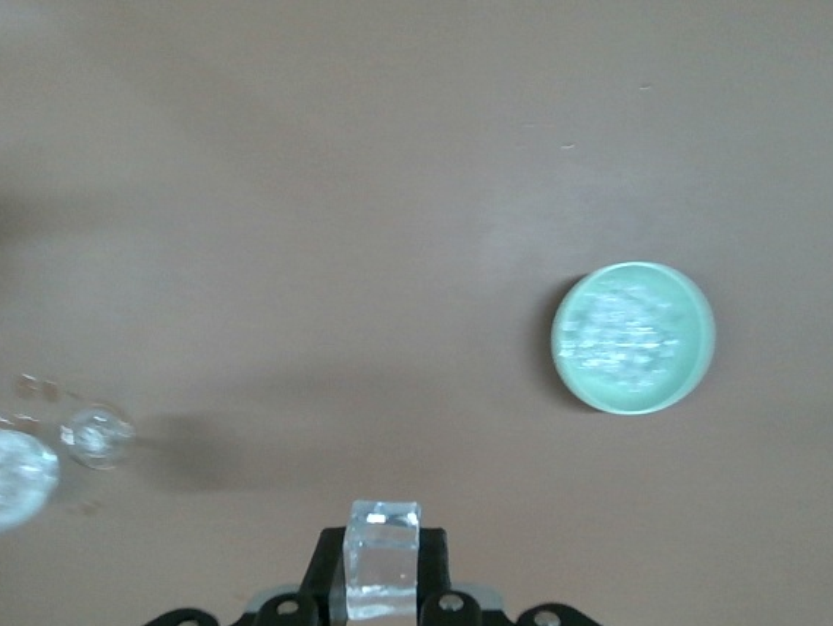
Find: distance between gripper tips and the ice cube. Reply in plain English.
The gap from the gripper tips to the ice cube is around 0.024 meters.
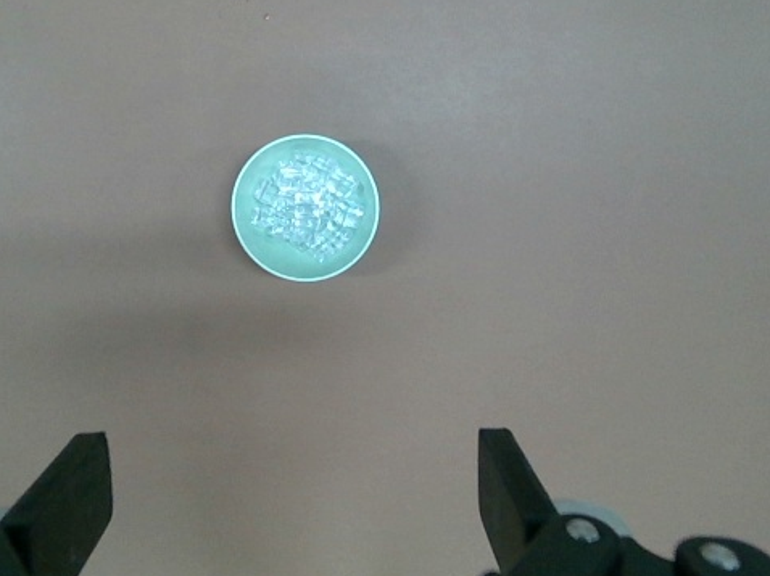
Find: distance between gripper tips and the bowl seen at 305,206. Reply in plain English.
The gap from the gripper tips to the bowl is around 0.439 meters.
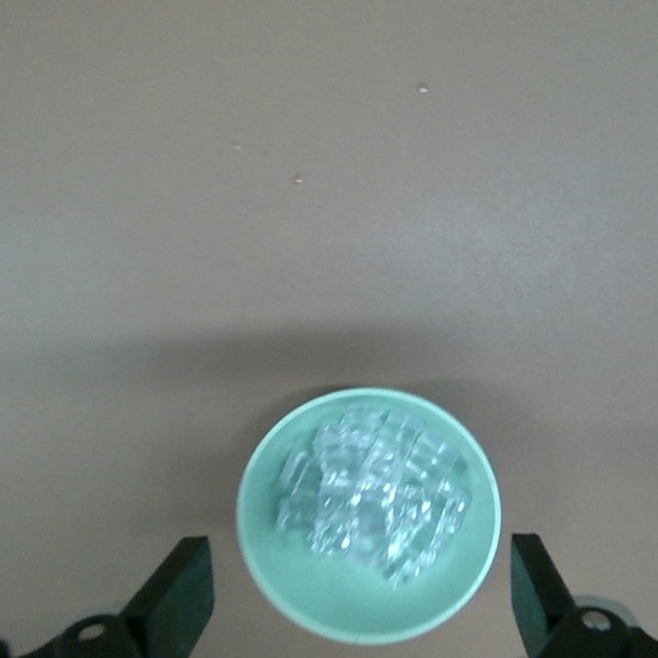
Find: distance between gripper tips and the pale green bowl seen at 367,514. Reply in plain English.
The gap from the gripper tips to the pale green bowl seen at 367,514 is around 0.157 meters.
